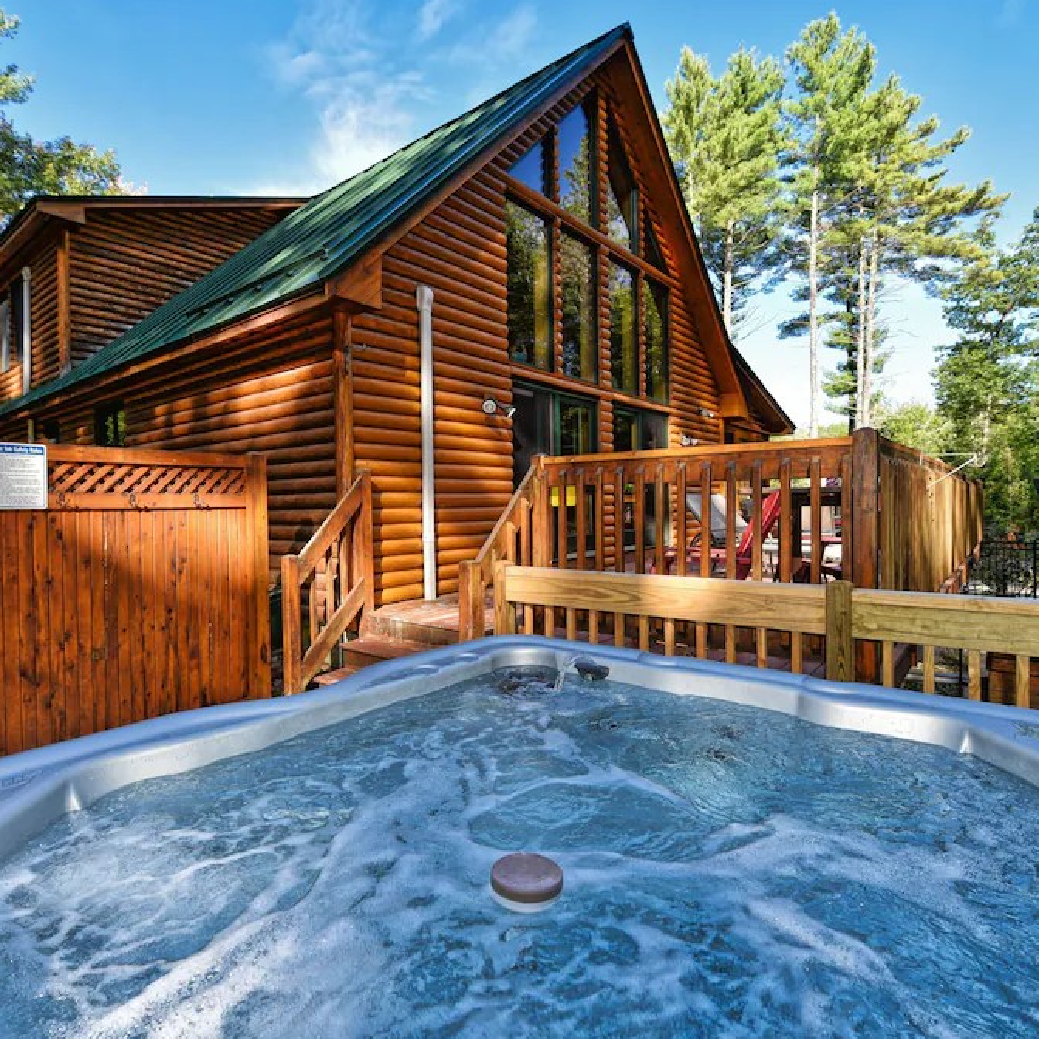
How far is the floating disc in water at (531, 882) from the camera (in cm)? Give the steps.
Opposite edges: (489, 882), (563, 882)
True size ≈ 17.4 cm
Size in the image = 563 − 489 = 74 px
Focal length ≈ 630 px
Distance from the camera = focal length × true size ÷ size in the image = 630 × 17.4 ÷ 74 = 148.1 cm
